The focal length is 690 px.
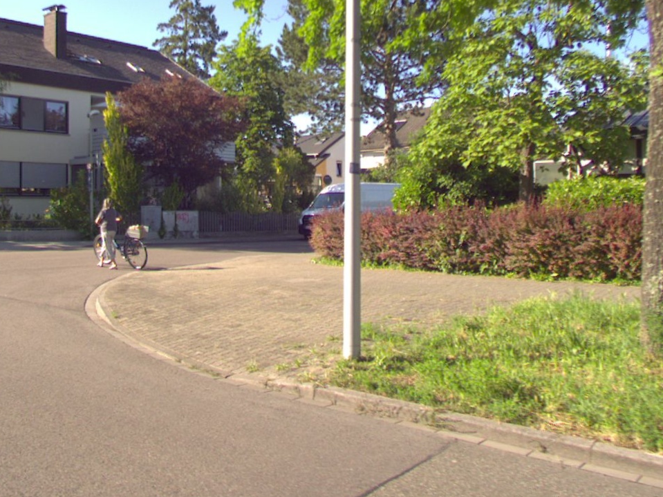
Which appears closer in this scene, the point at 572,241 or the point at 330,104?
the point at 572,241

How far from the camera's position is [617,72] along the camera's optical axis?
1569cm

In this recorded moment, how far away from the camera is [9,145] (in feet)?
89.2

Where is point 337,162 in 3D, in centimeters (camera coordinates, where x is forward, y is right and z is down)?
(7535, 55, -906)

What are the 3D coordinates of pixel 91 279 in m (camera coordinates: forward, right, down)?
(14.04, -5.02, 0.66)

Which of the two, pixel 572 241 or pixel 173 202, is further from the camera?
pixel 173 202

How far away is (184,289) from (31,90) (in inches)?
810

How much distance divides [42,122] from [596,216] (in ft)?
88.3

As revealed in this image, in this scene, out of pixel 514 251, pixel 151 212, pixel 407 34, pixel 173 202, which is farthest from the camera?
pixel 173 202

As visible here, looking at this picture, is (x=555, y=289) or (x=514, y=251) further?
(x=514, y=251)

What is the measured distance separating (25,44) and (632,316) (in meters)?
31.2

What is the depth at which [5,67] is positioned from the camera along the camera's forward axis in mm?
27128

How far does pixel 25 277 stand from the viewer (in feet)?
45.3

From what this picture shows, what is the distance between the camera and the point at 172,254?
2134cm

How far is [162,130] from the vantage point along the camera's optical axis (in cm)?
2566

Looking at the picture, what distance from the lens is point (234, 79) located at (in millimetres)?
48970

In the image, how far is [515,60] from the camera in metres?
17.1

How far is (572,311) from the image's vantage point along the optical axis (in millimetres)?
8569

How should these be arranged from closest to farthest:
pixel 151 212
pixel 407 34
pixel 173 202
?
pixel 407 34 < pixel 151 212 < pixel 173 202

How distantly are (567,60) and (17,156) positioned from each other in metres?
21.8

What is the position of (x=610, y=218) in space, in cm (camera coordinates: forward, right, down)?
(1179, 440, -50)

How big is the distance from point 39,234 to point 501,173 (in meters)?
15.4

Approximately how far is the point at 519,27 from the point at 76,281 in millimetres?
11109
